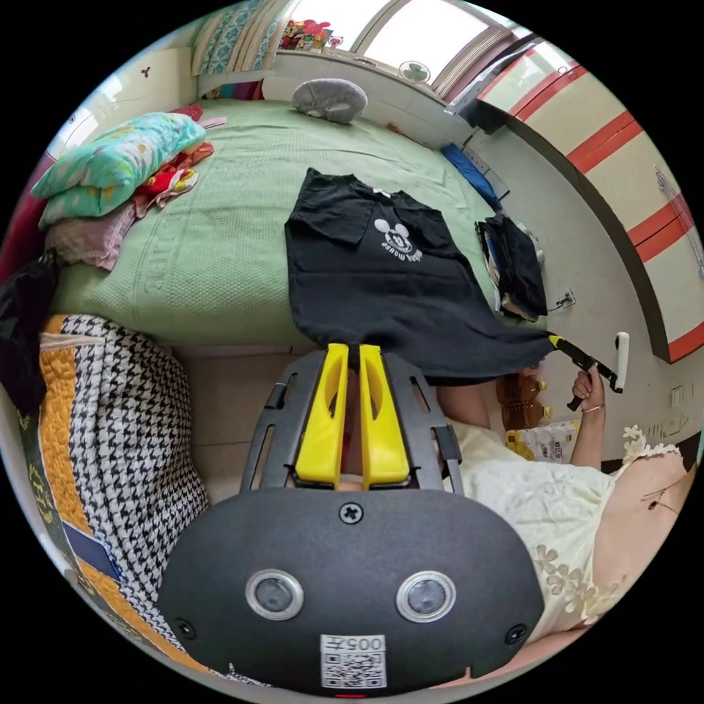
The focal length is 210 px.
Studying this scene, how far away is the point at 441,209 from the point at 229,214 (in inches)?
30.60

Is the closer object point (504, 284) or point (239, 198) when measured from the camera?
point (239, 198)

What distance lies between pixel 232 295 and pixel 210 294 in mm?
41

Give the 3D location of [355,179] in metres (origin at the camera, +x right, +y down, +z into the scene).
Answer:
(-0.005, -0.553, 0.499)

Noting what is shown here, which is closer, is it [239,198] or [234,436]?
[239,198]

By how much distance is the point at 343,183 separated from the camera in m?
0.478

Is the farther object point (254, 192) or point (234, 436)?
point (234, 436)

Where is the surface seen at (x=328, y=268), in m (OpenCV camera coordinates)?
(-0.057, -0.177, 0.385)

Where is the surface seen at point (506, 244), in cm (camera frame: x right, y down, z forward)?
(53.1, -40.4, 55.6)

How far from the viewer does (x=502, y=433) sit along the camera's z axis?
1.259 meters

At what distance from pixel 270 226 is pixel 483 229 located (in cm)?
78.3

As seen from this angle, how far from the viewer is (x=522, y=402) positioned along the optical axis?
1.134 meters

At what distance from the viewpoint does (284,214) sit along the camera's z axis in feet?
1.288

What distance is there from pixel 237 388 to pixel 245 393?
3.5 cm

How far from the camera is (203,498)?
46.4cm

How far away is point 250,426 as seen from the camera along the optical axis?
2.220 ft

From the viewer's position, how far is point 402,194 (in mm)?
564

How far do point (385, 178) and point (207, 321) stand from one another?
0.783 metres

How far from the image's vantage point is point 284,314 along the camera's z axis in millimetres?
386

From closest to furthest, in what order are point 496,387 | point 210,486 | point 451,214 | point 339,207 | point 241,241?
point 241,241
point 339,207
point 210,486
point 451,214
point 496,387

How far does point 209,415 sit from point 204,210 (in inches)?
25.77

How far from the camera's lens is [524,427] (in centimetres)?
111.6

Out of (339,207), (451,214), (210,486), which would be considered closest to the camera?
(339,207)
